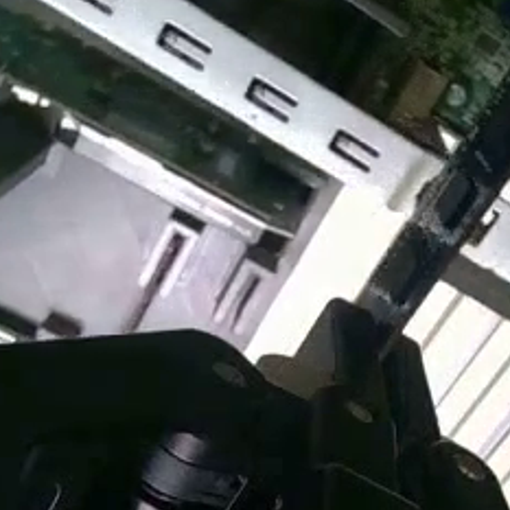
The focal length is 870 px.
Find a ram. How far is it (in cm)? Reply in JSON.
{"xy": [478, 158], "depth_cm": 14.3}
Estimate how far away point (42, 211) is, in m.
0.382
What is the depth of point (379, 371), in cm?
14.1
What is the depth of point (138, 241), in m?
0.387
